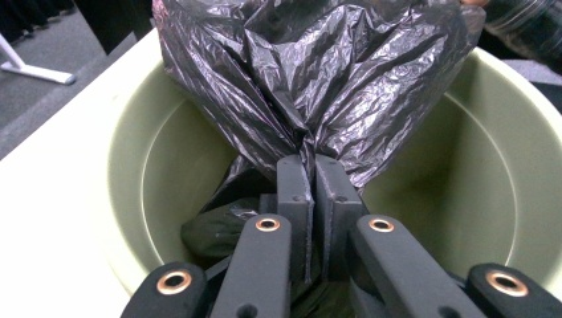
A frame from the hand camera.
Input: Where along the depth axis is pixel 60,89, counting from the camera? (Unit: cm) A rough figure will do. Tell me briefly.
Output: The z-distance from the camera to pixel 60,89 is 156 cm.
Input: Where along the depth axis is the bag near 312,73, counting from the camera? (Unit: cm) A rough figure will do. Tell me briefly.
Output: The z-distance from the camera to the bag near 312,73 is 13 cm.
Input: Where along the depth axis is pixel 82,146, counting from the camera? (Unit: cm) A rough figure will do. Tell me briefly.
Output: The z-distance from the camera to pixel 82,146 is 40 cm.
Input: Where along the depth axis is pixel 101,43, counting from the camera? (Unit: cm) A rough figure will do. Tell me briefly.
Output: The z-distance from the camera to pixel 101,43 is 143 cm.
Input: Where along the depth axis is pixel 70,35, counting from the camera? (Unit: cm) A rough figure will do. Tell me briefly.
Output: The z-distance from the camera to pixel 70,35 is 193 cm.
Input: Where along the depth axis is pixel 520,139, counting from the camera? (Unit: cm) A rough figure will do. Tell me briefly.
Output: The z-distance from the camera to pixel 520,139 is 15 cm.
